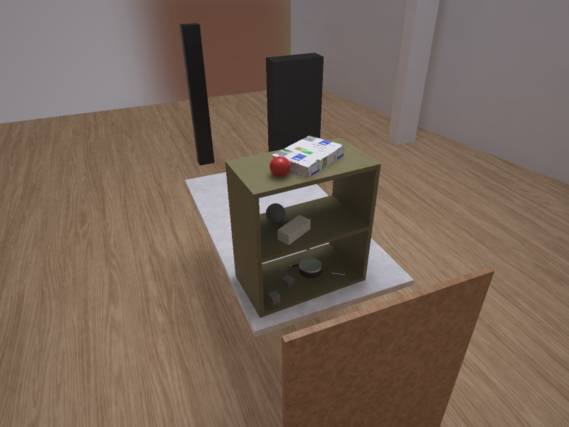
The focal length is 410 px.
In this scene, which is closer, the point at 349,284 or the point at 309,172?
the point at 309,172

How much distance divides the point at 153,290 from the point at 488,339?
1893 mm

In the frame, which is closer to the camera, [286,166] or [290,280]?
[286,166]

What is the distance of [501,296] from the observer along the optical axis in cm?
241.7

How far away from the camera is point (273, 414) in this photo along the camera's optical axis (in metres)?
1.811

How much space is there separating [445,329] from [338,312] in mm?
1115

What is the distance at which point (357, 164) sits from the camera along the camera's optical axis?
1275mm

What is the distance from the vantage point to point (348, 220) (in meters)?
1.422

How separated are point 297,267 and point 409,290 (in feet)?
3.815

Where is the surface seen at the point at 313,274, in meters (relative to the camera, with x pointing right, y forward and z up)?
(0.105, 1.500, -0.221)

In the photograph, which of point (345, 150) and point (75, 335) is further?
point (75, 335)

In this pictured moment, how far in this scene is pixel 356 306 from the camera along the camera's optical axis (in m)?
2.356

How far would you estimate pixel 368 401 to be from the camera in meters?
1.272

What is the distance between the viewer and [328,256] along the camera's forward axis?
162.4 centimetres

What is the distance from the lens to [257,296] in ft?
4.381

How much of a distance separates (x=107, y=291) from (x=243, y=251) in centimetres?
148.4

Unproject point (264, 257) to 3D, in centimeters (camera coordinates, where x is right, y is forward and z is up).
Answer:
(-6.2, 125.7, -13.3)
